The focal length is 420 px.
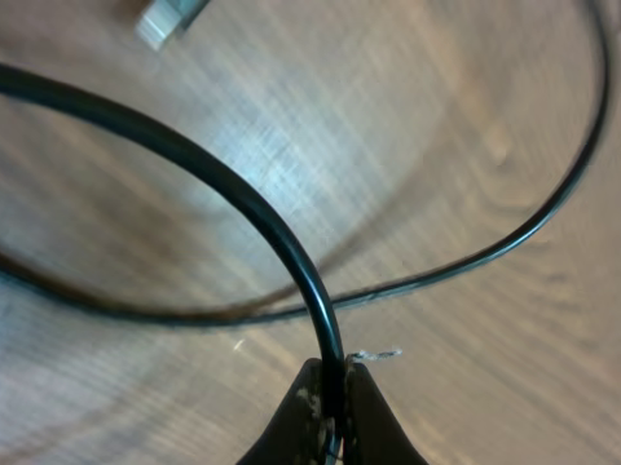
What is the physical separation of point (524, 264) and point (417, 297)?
72 mm

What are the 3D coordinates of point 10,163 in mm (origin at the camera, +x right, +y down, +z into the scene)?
(-81, -19, 120)

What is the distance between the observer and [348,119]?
15.5cm

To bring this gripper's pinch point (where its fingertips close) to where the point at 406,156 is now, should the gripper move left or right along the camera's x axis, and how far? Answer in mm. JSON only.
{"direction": "right", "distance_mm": 33}

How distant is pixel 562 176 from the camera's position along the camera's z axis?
0.21 metres

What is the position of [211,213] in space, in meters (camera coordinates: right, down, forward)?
(-0.033, -0.006, 0.145)

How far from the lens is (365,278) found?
7.06 inches

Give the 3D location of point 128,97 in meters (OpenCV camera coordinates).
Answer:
(-0.053, -0.039, 0.126)

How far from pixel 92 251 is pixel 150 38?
66mm

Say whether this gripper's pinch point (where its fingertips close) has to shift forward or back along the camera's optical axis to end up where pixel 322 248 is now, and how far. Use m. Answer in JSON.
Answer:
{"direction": "forward", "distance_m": 0.072}

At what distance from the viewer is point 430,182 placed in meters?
0.18

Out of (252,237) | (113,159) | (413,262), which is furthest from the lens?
(413,262)

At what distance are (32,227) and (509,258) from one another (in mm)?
204

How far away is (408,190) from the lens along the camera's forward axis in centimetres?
17.5

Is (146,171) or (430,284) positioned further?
(430,284)

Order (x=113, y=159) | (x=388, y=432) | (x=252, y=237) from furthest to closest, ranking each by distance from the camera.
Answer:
(x=252, y=237) > (x=113, y=159) > (x=388, y=432)

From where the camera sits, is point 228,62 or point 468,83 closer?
point 228,62

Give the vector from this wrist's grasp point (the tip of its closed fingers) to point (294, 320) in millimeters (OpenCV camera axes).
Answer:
(-12, 2, 76)

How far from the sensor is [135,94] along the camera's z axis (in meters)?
0.13

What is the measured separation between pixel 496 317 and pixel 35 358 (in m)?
0.21

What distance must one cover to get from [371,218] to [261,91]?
2.62 inches

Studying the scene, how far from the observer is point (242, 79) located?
0.14 metres

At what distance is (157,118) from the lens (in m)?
0.13

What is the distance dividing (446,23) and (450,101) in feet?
0.10

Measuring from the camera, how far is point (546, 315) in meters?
0.24

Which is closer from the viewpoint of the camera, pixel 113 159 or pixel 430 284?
pixel 113 159

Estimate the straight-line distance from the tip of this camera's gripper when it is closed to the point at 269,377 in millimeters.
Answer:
87
